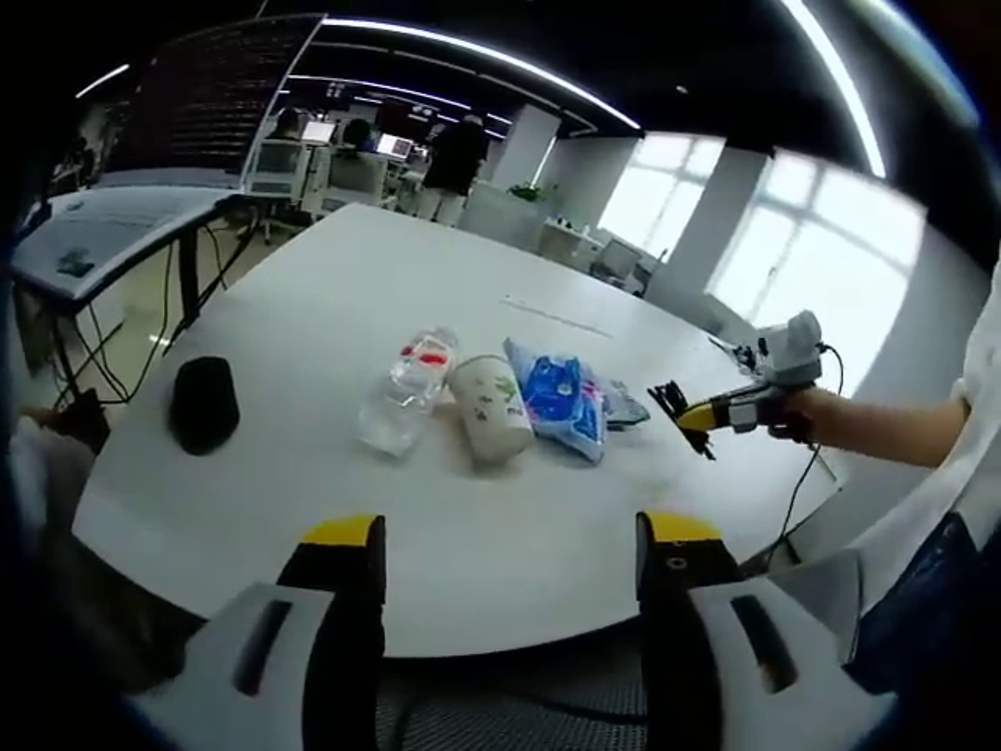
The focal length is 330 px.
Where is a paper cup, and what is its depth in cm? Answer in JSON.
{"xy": [485, 384], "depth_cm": 29.3}
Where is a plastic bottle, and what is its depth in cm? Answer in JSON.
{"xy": [401, 399], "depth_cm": 27.1}
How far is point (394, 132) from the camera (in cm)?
254.7
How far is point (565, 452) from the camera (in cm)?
34.7
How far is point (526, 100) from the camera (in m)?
4.453
